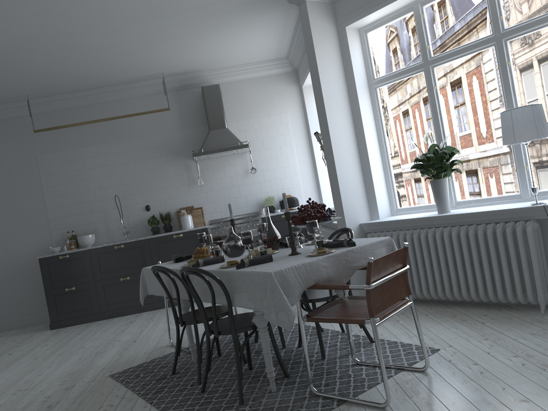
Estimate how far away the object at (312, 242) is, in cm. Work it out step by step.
Endpoints: (304, 243), (329, 240)
Physical size ≈ 19.9 cm
Apparent size = √((329 - 304)² + (243 - 240)²) = 25 px
Focal length ≈ 470 px
Distance from the camera = focal length × physical size / apparent size = 470 × 19.9 / 25 = 374.1 cm
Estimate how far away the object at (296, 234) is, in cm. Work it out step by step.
Endpoints: (296, 226), (298, 247)
Physical size ≈ 16.7 cm
Apparent size = √((298 - 296)² + (247 - 226)²) = 21 px
Distance from the camera = focal length × physical size / apparent size = 470 × 16.7 / 21 = 373.8 cm
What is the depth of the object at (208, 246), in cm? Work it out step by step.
Endpoints: (209, 234), (210, 257)
Physical size ≈ 18.3 cm
Apparent size = √((210 - 209)² + (257 - 234)²) = 23 px
Distance from the camera = focal length × physical size / apparent size = 470 × 18.3 / 23 = 374.0 cm
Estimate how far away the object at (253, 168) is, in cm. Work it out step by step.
Endpoints: (251, 153), (252, 174)
Physical size ≈ 31.3 cm
Apparent size = √((252 - 251)² + (174 - 153)²) = 21 px
Distance from the camera = focal length × physical size / apparent size = 470 × 31.3 / 21 = 700.5 cm
